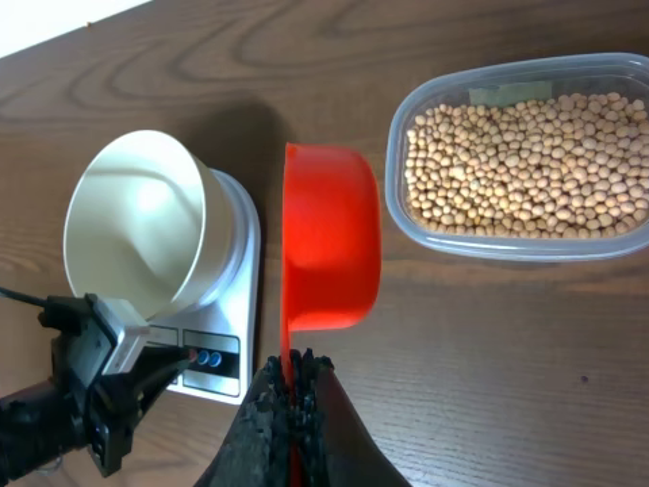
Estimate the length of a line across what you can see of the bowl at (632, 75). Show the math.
Real size ~ 12.2 cm
Edge pixels: (540, 60), (540, 260)
Apparent size = 260 - 60 = 200 px
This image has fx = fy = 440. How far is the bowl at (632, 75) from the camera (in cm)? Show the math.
Depth = focal length * real size / apparent size = 440 * 12.2 / 200 = 26.8 cm
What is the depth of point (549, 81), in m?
0.269
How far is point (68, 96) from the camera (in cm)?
61.4
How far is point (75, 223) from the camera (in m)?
0.412
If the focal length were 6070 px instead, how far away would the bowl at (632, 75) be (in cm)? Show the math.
Depth = focal length * real size / apparent size = 6070 * 12.2 / 200 = 370.3 cm
